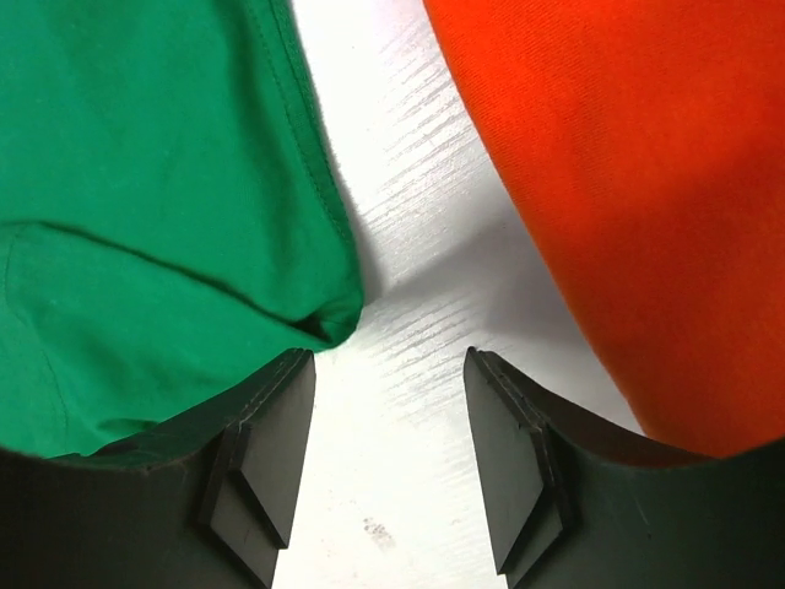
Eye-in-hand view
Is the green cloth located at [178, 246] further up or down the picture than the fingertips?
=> up
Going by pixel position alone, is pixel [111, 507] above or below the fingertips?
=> below
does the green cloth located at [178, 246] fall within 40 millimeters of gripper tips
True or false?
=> false
